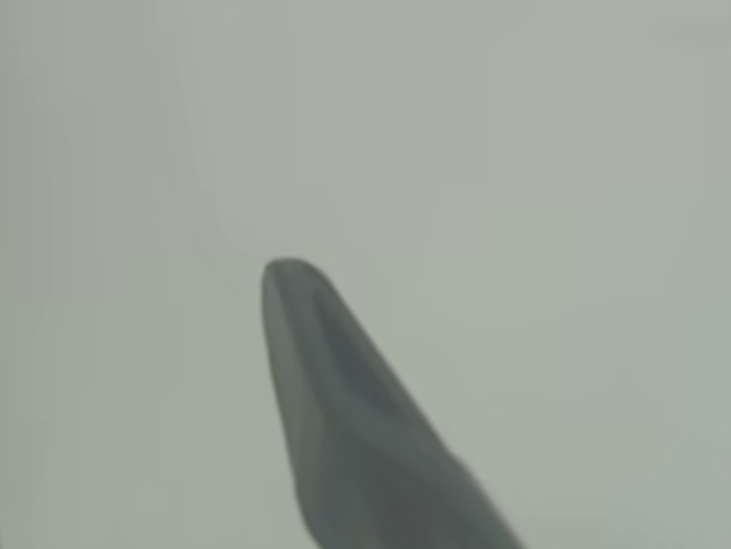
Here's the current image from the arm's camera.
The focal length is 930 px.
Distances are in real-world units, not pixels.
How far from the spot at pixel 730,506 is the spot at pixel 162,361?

Around 0.560 m

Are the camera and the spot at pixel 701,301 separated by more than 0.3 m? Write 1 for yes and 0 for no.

1

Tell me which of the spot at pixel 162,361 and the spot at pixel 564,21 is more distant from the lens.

The spot at pixel 162,361

